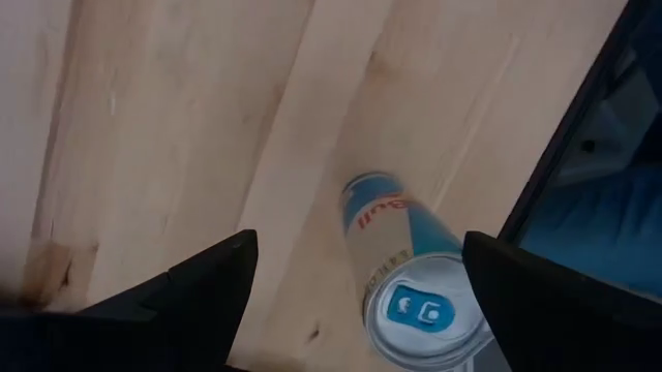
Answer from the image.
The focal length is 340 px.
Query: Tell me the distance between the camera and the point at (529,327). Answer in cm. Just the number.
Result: 7.7
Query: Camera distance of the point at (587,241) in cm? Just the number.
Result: 55.6
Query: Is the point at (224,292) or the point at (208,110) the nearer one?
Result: point at (224,292)
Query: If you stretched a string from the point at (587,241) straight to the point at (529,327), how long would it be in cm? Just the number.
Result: 61.4
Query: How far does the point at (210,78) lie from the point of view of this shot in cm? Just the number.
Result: 22.1
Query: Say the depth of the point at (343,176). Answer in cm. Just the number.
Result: 24.8
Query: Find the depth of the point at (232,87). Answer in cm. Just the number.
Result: 22.4
